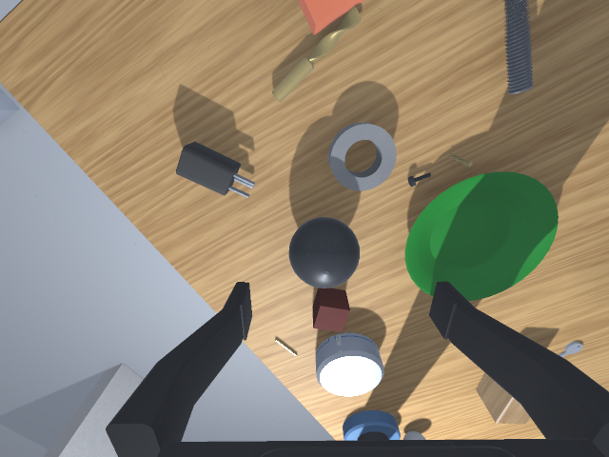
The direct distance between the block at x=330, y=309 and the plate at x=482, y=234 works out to 0.178 m.
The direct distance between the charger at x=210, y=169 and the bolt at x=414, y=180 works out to 0.182 m.
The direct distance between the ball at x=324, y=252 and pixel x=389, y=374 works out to 0.272 m.
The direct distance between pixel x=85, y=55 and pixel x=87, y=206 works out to 1.310 m.
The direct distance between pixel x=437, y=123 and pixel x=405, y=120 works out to 0.028 m.
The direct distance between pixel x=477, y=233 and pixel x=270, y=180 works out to 0.220 m.
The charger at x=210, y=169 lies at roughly 0.219 m from the camera.
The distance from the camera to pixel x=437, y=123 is 0.232 m.
